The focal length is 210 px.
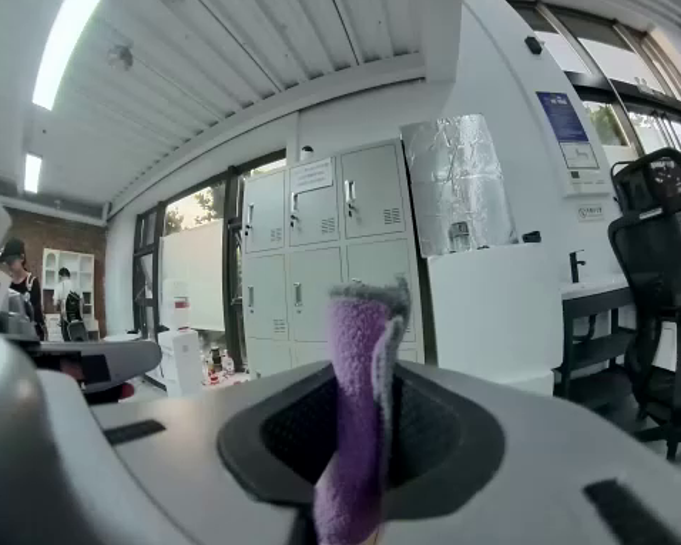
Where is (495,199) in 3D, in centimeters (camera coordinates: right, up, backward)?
(66.2, 31.0, -74.9)

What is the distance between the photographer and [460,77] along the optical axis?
1.13 m

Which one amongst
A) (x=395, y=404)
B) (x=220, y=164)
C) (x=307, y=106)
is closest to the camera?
(x=395, y=404)

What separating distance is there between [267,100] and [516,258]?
2.30 meters

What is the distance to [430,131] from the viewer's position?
2.817 feet

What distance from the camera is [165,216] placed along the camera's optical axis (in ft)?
9.32

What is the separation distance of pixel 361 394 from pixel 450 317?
2.503 feet

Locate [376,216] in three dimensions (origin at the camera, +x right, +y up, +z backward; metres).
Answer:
(0.154, 0.242, -0.886)

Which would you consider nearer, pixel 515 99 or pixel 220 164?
pixel 515 99

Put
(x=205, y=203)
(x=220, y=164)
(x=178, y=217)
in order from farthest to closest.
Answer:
(x=178, y=217) → (x=205, y=203) → (x=220, y=164)

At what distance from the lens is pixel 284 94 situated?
1557 millimetres

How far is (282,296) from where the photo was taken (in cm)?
103.6

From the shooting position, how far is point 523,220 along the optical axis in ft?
3.37

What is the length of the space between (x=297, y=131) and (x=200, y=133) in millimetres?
1362

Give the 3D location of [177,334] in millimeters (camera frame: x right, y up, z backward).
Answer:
(-1448, -564, -1668)

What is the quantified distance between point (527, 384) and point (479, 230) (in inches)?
24.76

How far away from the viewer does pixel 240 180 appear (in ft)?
7.27

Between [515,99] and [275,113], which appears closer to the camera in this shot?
[515,99]

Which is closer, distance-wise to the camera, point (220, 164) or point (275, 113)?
point (275, 113)

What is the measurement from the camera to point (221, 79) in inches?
52.46

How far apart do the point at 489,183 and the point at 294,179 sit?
94.7 cm

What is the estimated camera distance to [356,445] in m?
0.08

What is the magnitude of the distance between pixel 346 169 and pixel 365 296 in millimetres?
986
